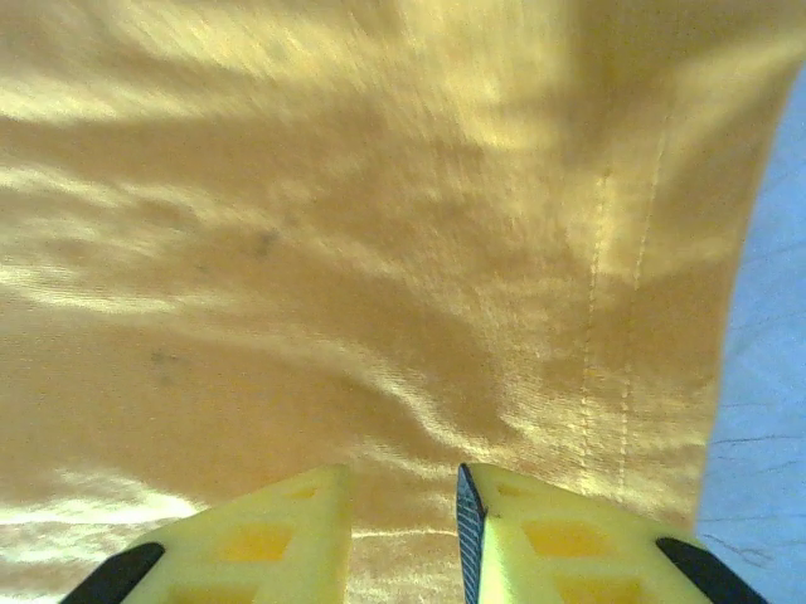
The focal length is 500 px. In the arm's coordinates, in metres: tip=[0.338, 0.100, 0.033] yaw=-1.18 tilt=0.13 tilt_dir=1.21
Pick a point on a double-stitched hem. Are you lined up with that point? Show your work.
Double-stitched hem: pixel (617, 315)
Going straight down, the gripper lands at: (412, 428)
Error right in the image ≈ 0.040 m
Error up in the image ≈ 0.029 m
Image right, in the arm's axes = (cos(yaw), sin(yaw)) = (cos(-1.18), sin(-1.18)) = (0.381, -0.925)
Image up, in the arm's axes = (-sin(yaw), cos(yaw)) = (0.925, 0.381)
Move = error right × image right + error up × image up = 0.040 × (0.381, -0.925) + 0.029 × (0.925, 0.381) = (0.042, -0.026) m
New position = tip + move = (0.338, 0.100) + (0.042, -0.026) = (0.380, 0.074) m
Distance to move = √(0.042² + (-0.026)²) = 0.049 m
Lined up (within 0.02 m)? 0.049 ≥ 0.02, so no
